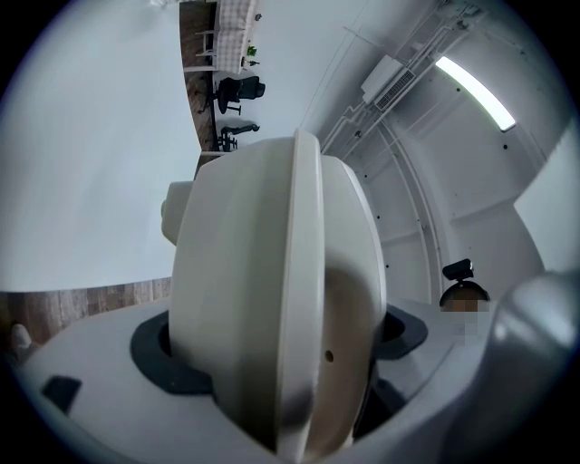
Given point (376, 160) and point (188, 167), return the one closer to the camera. point (188, 167)
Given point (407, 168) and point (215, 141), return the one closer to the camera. point (407, 168)
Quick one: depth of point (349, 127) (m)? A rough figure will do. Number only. 2.4
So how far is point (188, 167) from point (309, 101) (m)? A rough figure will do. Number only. 3.2
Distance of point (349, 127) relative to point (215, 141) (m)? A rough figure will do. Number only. 3.1
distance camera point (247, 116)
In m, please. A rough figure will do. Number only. 2.5
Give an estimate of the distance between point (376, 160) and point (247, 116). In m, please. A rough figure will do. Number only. 3.0
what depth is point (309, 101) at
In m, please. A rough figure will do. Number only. 2.3
